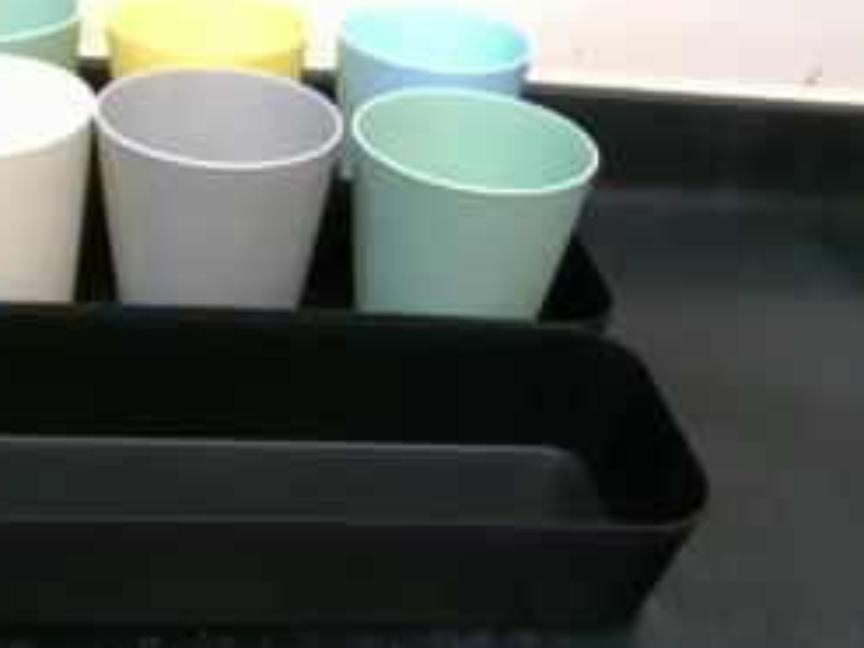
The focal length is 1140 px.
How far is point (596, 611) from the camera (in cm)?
29.6
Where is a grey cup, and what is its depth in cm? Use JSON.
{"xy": [194, 229], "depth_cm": 32.6}
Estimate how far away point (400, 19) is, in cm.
44.7
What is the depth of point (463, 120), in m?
0.381
